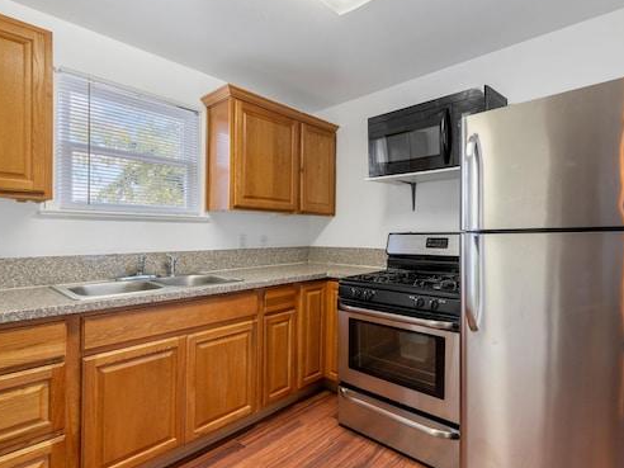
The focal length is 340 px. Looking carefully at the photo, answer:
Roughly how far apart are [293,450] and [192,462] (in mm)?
558

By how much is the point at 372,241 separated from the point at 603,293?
1824 millimetres

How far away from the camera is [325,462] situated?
1898 mm

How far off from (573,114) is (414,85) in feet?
5.29

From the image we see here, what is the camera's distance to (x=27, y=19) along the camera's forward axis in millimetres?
1841

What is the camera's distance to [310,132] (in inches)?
116

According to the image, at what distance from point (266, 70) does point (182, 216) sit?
127cm

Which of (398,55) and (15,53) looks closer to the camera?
(15,53)

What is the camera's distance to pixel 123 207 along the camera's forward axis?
7.22ft

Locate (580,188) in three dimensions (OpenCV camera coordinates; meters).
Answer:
(1.01, -0.17, 1.31)

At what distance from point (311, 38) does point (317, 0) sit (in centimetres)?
38

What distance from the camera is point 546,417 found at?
139cm

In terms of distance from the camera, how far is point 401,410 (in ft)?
6.41

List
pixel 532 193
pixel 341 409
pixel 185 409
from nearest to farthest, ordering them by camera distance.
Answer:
1. pixel 532 193
2. pixel 185 409
3. pixel 341 409

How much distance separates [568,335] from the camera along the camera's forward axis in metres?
1.34

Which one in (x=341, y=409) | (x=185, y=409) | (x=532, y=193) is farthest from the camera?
(x=341, y=409)

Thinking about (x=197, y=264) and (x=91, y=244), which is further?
(x=197, y=264)

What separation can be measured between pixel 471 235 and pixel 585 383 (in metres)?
0.68

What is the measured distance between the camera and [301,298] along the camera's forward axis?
246 cm

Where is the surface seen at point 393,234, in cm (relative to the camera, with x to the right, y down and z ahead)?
(64, 0, 271)

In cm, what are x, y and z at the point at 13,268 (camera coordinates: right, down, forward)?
(-154, 18, 176)

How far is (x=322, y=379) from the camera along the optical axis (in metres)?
2.74

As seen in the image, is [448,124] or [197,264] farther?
[197,264]
